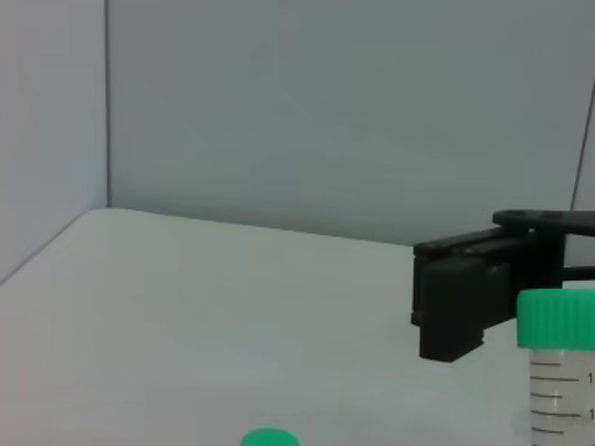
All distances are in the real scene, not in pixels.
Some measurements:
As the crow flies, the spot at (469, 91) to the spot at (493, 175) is 7 cm.
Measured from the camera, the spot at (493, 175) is 77 cm away.
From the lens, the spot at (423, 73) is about 75 cm away.
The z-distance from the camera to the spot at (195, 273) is 72 cm.
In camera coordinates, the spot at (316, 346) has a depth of 63 cm.
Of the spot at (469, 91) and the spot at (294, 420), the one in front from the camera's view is the spot at (294, 420).
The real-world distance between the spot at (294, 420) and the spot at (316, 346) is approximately 9 cm.
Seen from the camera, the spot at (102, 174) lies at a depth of 82 cm.
